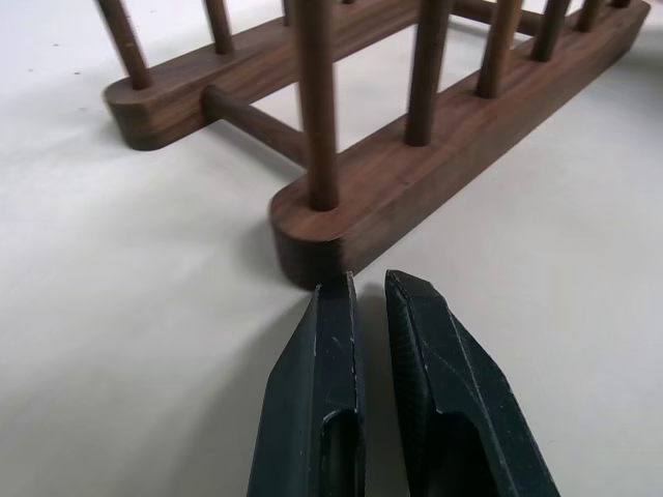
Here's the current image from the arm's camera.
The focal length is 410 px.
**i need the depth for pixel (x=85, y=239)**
Roughly 12.2 cm.

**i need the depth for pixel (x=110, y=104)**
Roughly 14.9 cm.

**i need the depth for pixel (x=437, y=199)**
Roughly 12.3 cm.

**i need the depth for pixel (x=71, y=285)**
Roughly 11.1 cm.

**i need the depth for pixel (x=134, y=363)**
Roughly 9.5 cm.

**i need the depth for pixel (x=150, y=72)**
Roughly 16.1 cm.

